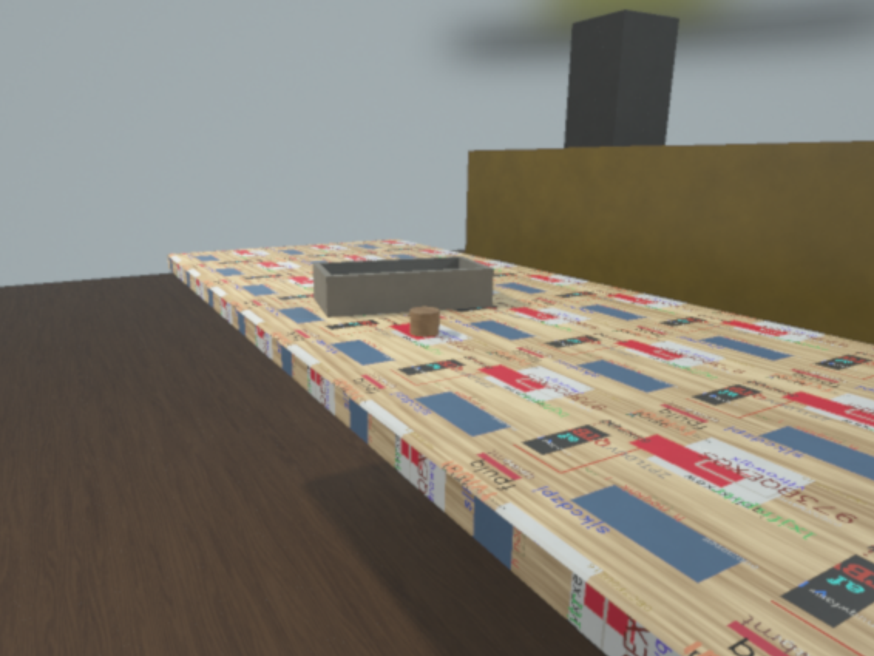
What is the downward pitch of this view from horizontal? 15 degrees.
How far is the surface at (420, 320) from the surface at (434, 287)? 12 cm.
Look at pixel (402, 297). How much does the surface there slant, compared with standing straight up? 0 degrees.
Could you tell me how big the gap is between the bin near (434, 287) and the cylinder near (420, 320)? 8 cm.
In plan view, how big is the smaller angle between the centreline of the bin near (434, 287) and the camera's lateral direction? 19 degrees.
